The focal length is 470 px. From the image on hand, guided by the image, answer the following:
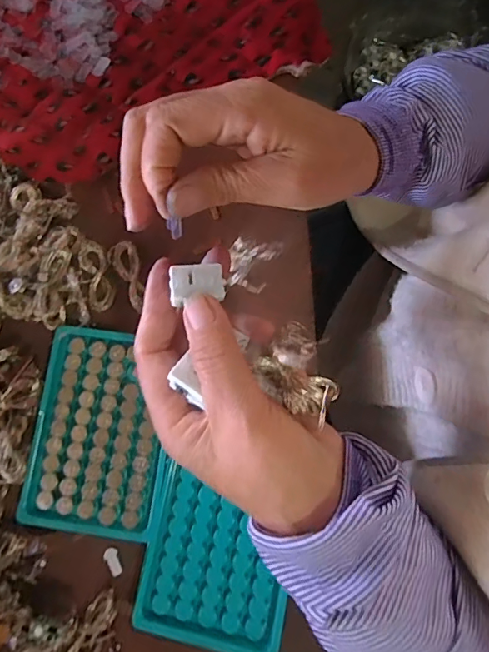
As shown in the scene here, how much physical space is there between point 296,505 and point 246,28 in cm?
34.3

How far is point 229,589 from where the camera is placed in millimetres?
355

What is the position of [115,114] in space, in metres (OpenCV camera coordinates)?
(-0.104, -0.175, 0.357)

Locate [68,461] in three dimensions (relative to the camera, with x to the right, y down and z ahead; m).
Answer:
(-0.121, 0.086, 0.358)

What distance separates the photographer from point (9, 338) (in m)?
0.37

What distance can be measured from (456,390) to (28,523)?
0.986 ft

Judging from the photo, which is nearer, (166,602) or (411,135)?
(411,135)

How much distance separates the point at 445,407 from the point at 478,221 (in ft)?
0.41

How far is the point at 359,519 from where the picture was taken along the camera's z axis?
0.22 m

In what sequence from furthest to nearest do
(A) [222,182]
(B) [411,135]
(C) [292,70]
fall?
(C) [292,70], (B) [411,135], (A) [222,182]

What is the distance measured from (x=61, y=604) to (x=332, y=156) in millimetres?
347

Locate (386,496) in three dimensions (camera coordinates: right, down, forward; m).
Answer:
(0.067, 0.074, 0.236)

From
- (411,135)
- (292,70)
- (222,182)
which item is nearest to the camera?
(222,182)

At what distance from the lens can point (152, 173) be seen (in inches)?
8.32

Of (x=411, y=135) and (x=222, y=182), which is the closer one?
(x=222, y=182)

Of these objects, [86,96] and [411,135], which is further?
[86,96]

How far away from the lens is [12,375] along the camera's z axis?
1.174ft

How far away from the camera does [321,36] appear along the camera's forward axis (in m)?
0.36

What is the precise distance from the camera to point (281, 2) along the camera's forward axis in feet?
1.15

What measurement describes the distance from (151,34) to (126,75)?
45mm

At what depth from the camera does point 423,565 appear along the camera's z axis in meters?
0.25

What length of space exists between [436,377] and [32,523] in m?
0.29

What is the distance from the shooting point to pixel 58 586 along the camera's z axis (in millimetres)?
369
